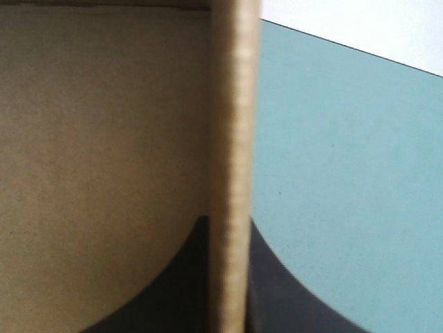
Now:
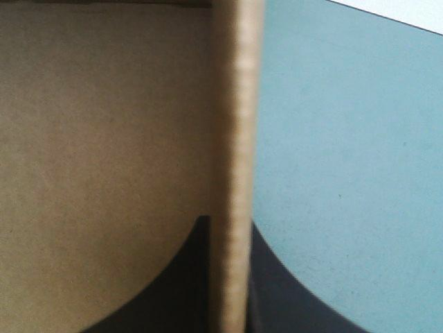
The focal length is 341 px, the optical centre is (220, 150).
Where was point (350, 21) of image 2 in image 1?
[282, 43]
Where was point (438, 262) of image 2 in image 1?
[363, 248]
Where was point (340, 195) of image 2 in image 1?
[278, 194]
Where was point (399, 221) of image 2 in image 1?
[329, 214]
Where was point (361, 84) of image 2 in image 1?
[293, 97]
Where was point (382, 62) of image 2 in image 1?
[310, 77]
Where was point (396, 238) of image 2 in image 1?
[326, 229]
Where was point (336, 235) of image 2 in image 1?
[276, 229]
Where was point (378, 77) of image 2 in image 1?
[307, 90]
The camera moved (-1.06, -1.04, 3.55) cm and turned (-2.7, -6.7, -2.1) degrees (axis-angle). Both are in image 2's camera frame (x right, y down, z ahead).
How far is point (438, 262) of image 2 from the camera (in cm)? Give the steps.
In image 1: (363, 248)
Lens distortion: small
Without the rotation = (363, 248) rotated by (2.7, 6.7, 2.1) degrees = (407, 242)
Parallax in x = 407 − 438 = -31 px
Pixels from centre = 407 − 220 = 187 px
Depth = (focal length × move right − pixels from centre × move ahead) / parallax = (341 × (-1.06) − 187 × 3.55) / (-31) = (-361.46 − 663.85) / (-31) = -1025.31 / (-31) = 33.1 cm
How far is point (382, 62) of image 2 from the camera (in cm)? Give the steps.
In image 1: (310, 77)
Lens distortion: small
Without the rotation = (310, 77) rotated by (2.7, 6.7, 2.1) degrees = (359, 61)
Parallax in x = 359 − 382 = -23 px
Pixels from centre = 359 − 220 = 139 px
Depth = (focal length × move right − pixels from centre × move ahead) / parallax = (341 × (-1.06) − 139 × 3.55) / (-23) = (-361.46 − 493.45) / (-23) = -854.91 / (-23) = 37.2 cm
